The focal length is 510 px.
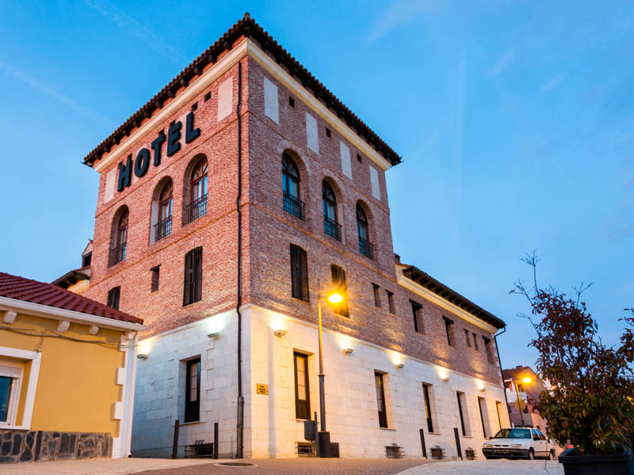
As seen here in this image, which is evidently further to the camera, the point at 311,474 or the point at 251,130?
the point at 251,130

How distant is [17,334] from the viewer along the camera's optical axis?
11.3 m

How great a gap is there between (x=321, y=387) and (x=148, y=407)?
6.48 m

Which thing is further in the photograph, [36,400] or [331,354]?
[331,354]

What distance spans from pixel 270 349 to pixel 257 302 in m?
1.46

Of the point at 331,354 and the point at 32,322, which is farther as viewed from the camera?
the point at 331,354

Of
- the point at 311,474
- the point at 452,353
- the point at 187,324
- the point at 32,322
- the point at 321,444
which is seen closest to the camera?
the point at 311,474

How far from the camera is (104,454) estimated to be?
12.1 metres

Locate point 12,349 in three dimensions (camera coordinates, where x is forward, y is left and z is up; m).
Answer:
(11.06, 6.58, -2.42)

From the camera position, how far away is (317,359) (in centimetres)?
1700

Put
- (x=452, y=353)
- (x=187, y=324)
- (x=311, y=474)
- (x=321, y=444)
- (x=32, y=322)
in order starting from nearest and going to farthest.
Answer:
(x=311, y=474) → (x=32, y=322) → (x=321, y=444) → (x=187, y=324) → (x=452, y=353)

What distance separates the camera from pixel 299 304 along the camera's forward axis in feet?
56.9

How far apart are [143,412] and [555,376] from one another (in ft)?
45.7

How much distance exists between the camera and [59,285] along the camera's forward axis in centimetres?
2548

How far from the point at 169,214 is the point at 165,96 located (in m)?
5.34

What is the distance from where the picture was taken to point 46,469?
9328 mm

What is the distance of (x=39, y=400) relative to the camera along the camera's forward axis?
1130 centimetres

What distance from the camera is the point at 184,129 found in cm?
2097

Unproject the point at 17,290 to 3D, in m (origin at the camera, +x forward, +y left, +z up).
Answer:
(12.15, 7.09, -1.25)

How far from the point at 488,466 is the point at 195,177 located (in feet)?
46.3

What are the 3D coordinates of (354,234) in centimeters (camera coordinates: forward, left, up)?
(2220, -163, 12)

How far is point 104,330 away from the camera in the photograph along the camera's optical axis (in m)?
12.9

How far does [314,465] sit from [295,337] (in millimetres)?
5412
